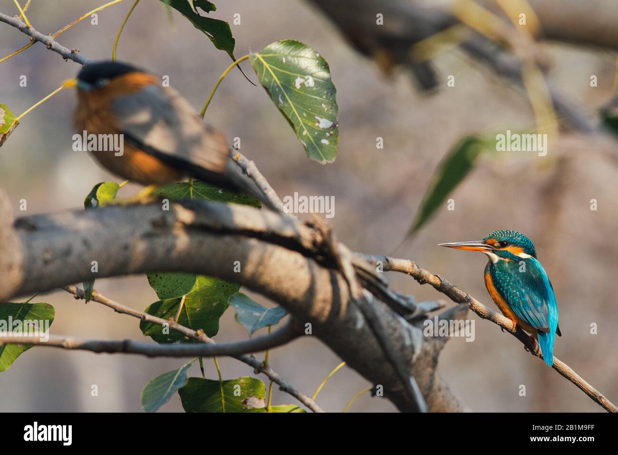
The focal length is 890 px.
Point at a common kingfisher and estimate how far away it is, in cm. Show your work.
Location: (518, 285)
Edges: (488, 234), (553, 363)
Apparent span = sqrt((553 - 488)^2 + (363 - 234)^2) = 144 px
Real span ≈ 13.5 cm
Depth = focal length * real span / apparent span = 890 * 13.5 / 144 = 83.4 cm
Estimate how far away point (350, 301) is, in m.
0.52
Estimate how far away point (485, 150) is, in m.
0.36
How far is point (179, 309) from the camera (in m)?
0.66
